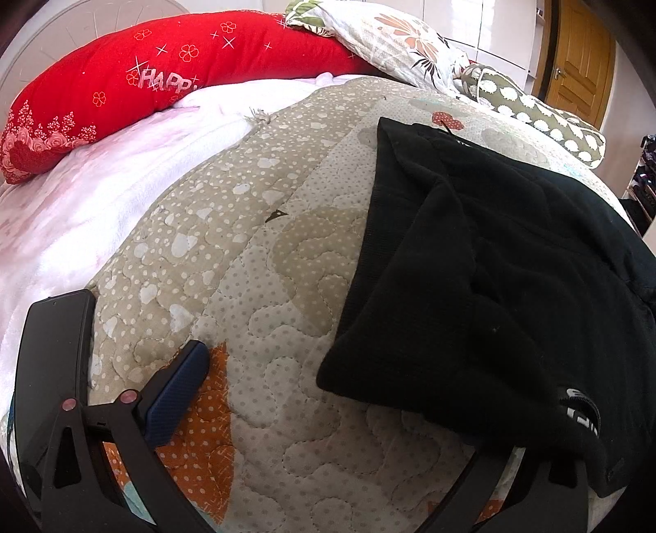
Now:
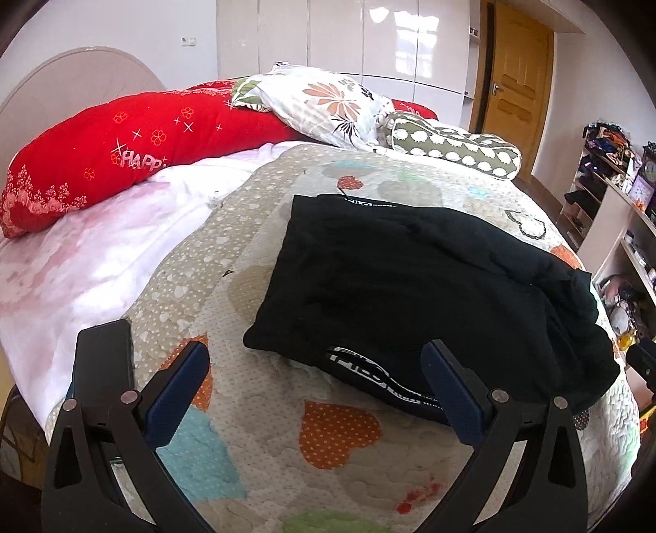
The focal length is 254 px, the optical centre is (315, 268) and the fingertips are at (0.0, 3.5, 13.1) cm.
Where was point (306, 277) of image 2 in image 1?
[450, 236]
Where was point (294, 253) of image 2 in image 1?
[404, 194]
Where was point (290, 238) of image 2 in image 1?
[387, 170]
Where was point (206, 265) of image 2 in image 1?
[236, 200]
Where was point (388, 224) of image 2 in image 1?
[525, 180]
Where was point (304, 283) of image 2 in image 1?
[451, 246]
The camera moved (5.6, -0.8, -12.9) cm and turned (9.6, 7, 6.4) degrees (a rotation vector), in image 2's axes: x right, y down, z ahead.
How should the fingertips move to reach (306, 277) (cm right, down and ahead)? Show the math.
Same point in image 1: (450, 236)
Lens distortion: noticeable, but triangulation still works here
Corrected for the turn = (450, 236) rotated by (-9.6, -7, -6.4) degrees = (409, 267)
Disparity in x = 409 − 306 = 103 px
Pixels from centre = 409 − 315 = 94 px
Depth = (focal length × move right − pixels from centre × move ahead) ÷ disparity = (254 × 5.6 − 94 × (-12.9)) ÷ 103 = (1422.4 − (-1212.6)) ÷ 103 = 2635 ÷ 103 = 25.6 cm
Right of the camera = (x − centre x) × depth ÷ focal length = (306 − 315) × 25.6 ÷ 254 = -0.9 cm
Down from the camera = (y − centre y) × depth ÷ focal length = (277 − 268) × 25.6 ÷ 254 = 0.9 cm
Offset = (right, down, depth) − fingertips = (-0.9, 0.9, 25.6) − (0.0, 3.5, 13.1) = (-0.9, -2.6, 12.5) cm
Between the fingers? no
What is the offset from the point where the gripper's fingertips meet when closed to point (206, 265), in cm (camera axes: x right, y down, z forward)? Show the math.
Same point in image 1: (236, 200)
Lens distortion: too large to triangulate
Estimated depth ≈ 28.7 cm
Right of the camera ≈ -13.2 cm
Down from the camera ≈ -0.4 cm
Offset = (right, down, depth) − fingertips = (-13.2, -0.4, 28.7) − (0.0, 3.5, 13.1) = (-13.2, -3.9, 15.6) cm
Between the fingers? no
